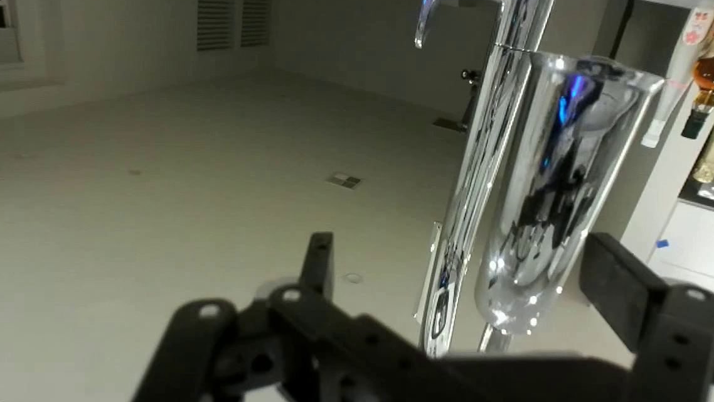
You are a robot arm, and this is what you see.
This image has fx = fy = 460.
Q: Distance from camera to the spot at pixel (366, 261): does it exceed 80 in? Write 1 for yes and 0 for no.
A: 1
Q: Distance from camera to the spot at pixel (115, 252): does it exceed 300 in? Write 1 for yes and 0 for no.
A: 0
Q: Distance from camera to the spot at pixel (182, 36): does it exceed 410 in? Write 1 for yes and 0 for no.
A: 0
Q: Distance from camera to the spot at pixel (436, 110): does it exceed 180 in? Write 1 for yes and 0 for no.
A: 1
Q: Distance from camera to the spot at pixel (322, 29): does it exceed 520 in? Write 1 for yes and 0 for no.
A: 0
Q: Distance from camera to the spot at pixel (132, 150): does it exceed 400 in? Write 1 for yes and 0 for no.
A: 0
